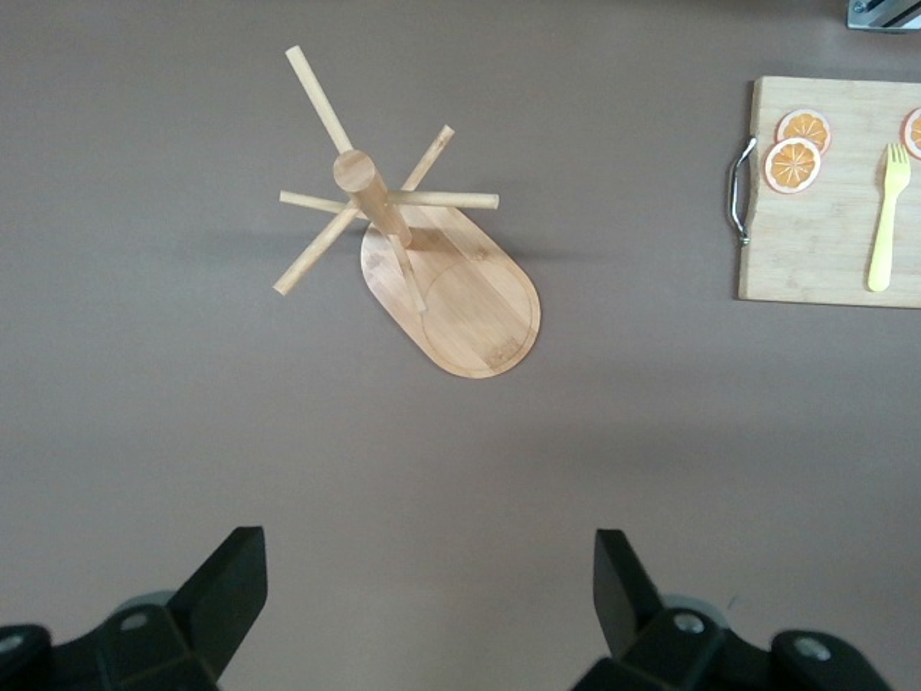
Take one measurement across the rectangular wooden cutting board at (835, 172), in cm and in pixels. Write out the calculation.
Physical size ~ 23.6 cm
Endpoints: (829, 302), (840, 81)
Size in pixels = sqrt((840 - 829)**2 + (302 - 81)**2) = 221 px
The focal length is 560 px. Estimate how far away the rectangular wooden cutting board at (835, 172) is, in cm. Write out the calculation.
Distance = focal length * physical size / size in pixels = 560 * 23.6 / 221 = 59.8 cm
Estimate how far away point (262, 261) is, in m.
0.608
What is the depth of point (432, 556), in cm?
63.4
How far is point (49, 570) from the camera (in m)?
0.626
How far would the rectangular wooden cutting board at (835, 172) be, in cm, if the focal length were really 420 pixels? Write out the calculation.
Distance = focal length * physical size / size in pixels = 420 * 23.6 / 221 = 44.9 cm
